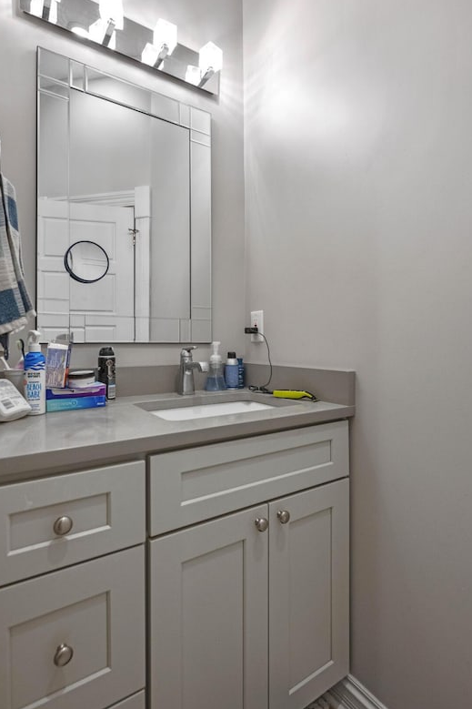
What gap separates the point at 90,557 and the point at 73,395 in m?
0.48

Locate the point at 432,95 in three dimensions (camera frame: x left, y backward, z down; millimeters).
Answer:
(-481, -981, -633)

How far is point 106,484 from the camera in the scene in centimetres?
75

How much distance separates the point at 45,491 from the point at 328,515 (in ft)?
2.57

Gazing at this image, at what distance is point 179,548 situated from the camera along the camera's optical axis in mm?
846

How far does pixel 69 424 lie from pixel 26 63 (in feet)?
3.62

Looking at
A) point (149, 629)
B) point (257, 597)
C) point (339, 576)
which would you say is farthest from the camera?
point (339, 576)

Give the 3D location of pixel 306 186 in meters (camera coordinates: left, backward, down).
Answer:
(-0.25, -1.38, -0.58)

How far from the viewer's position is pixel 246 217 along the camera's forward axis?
1.71m

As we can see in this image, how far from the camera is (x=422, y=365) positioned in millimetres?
1010

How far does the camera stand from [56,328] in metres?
1.24

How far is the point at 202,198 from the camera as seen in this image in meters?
1.57

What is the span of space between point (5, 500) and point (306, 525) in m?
0.75

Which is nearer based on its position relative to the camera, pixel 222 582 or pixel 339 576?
pixel 222 582

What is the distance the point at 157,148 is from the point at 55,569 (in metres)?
1.36

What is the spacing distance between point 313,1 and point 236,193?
660 mm

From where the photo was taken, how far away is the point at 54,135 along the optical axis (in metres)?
1.24

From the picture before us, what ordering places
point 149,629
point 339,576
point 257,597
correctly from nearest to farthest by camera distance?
point 149,629, point 257,597, point 339,576

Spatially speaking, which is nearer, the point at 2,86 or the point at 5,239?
the point at 5,239

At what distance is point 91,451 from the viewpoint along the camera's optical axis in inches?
28.8

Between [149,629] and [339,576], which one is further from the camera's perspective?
[339,576]

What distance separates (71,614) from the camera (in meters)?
0.72

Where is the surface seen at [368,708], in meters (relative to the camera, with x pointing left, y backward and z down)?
(-0.37, -1.10, 0.99)
